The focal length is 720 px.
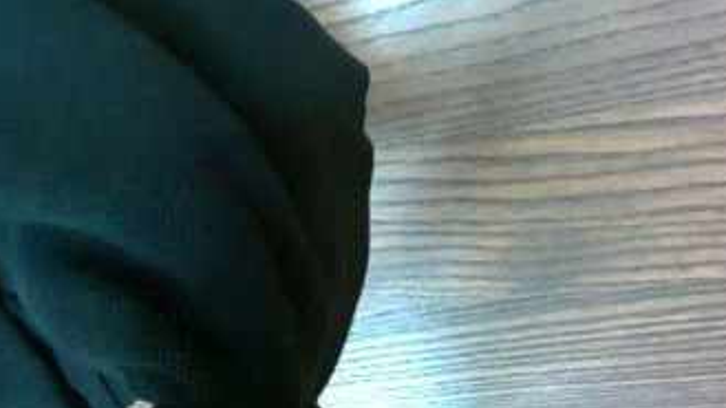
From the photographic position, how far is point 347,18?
0.961 feet

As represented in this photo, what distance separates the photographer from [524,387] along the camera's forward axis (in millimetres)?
331

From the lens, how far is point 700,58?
0.942 feet

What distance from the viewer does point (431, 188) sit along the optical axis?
31.0 cm

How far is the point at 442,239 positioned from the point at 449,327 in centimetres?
4.1

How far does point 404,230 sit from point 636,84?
107mm

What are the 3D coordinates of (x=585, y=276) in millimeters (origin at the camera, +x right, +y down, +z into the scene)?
(91, 30, 314)

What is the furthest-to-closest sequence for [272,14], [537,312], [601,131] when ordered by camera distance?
[537,312], [601,131], [272,14]

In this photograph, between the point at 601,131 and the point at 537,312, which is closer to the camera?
the point at 601,131

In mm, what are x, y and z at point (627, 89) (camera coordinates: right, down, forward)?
(101, -45, 292)

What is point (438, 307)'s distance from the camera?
32.4cm

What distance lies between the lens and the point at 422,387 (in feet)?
1.10

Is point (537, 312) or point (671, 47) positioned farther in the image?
point (537, 312)

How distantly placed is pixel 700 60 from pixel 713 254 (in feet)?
0.26

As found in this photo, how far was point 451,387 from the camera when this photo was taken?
334mm

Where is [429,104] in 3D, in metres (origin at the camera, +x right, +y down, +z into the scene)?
(0.026, -0.041, 0.300)

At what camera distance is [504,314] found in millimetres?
322

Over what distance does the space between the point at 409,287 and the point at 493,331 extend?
0.04m

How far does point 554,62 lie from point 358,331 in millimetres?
143

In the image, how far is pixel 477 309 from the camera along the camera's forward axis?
1.059 feet

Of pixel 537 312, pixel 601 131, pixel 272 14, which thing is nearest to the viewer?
pixel 272 14

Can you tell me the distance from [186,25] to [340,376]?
17.4 cm

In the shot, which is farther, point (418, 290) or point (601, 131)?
point (418, 290)
